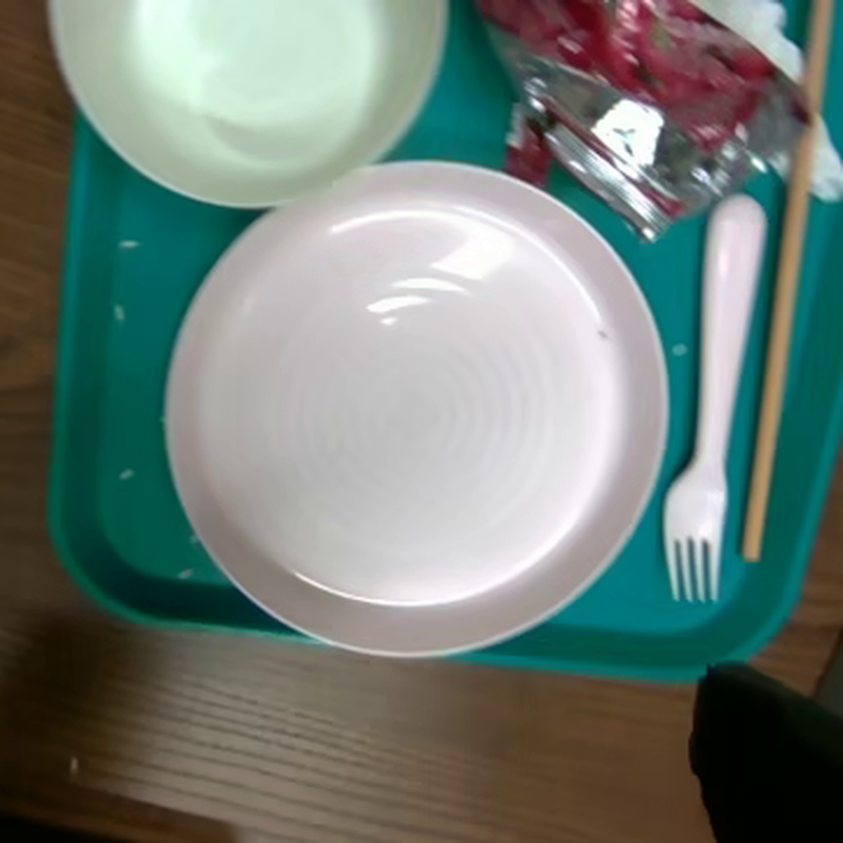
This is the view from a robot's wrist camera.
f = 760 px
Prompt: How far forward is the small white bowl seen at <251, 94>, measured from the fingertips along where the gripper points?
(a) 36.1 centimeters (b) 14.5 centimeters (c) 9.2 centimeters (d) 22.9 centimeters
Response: (d)

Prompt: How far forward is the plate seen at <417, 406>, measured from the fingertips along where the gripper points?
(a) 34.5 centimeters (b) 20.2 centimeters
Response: (b)

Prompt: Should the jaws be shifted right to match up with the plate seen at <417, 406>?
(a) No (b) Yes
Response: (b)

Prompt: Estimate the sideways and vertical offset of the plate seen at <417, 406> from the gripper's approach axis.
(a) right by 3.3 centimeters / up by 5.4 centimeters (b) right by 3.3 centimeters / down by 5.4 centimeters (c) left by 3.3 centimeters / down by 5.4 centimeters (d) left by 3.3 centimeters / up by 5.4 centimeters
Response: (b)

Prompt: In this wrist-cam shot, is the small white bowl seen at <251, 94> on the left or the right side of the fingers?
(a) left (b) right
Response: (a)

